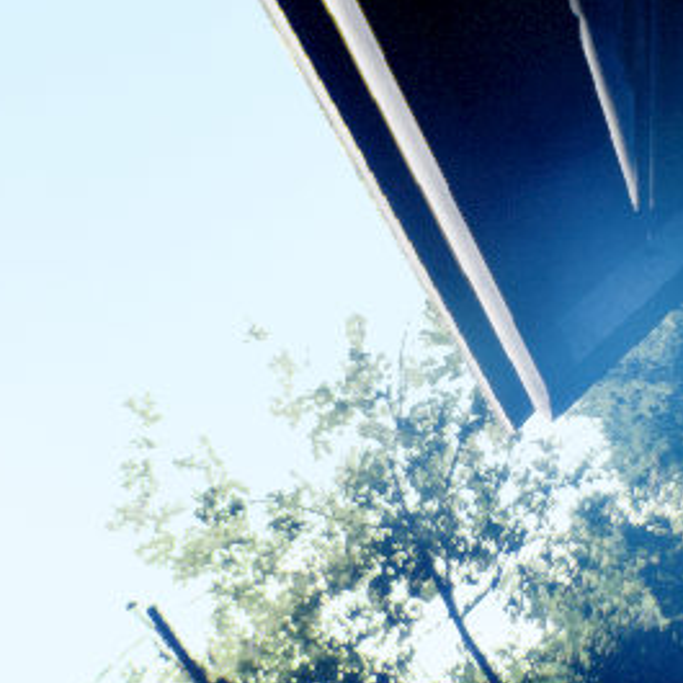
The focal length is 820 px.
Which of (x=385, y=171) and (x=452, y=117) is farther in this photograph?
(x=385, y=171)

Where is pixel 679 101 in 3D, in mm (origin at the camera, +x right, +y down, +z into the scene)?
(820, -577, 1888)

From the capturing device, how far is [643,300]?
6.87 feet

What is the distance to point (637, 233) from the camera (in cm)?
217

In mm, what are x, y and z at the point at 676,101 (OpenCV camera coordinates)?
(811, -575, 1882)

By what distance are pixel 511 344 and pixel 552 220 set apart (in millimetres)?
327

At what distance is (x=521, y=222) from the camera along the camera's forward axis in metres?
1.98

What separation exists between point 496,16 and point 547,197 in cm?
44

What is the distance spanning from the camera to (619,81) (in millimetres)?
1845

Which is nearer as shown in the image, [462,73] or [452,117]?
[452,117]

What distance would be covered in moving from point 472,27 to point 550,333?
2.36ft

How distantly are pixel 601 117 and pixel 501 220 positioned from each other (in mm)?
450

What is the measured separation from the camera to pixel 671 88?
1837 mm

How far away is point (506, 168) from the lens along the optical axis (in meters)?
1.91

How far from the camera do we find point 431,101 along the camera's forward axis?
162 centimetres

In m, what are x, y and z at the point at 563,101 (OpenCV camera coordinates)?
(0.54, -0.57, 1.91)

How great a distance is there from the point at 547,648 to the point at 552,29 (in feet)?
231

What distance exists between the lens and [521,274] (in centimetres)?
187

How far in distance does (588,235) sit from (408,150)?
621mm

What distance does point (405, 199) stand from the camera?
1.82m
